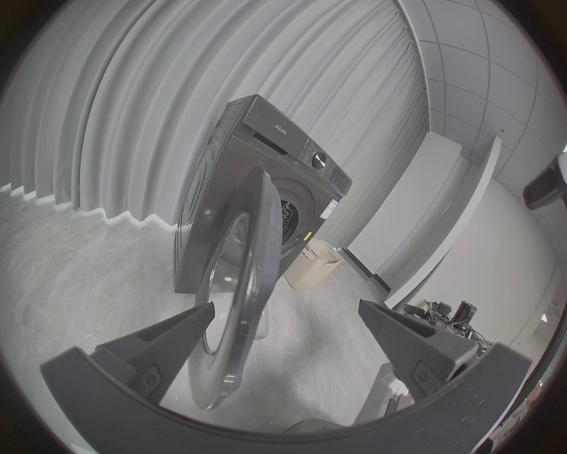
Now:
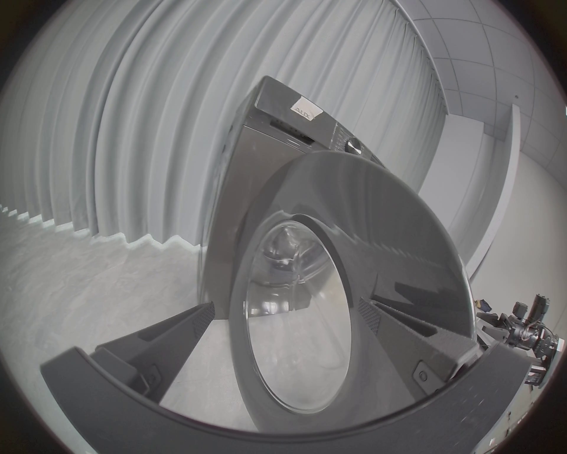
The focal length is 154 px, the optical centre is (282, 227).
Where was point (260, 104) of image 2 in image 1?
[247, 120]
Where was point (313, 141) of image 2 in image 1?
[286, 153]
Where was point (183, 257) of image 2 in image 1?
[160, 235]
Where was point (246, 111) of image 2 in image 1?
[235, 123]
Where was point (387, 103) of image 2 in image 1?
[369, 114]
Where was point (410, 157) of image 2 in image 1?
[382, 166]
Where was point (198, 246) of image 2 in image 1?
[174, 226]
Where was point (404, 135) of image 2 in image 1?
[380, 145]
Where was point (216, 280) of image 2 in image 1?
[194, 257]
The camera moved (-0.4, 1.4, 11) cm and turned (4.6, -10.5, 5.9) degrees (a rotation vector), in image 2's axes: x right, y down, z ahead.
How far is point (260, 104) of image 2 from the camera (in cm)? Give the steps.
Same point in image 1: (247, 120)
Lens distortion: too large to triangulate
Estimated depth: about 25.9 cm
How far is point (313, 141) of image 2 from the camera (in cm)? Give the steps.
Same point in image 1: (286, 153)
Lens distortion: too large to triangulate
Estimated depth: about 35.0 cm
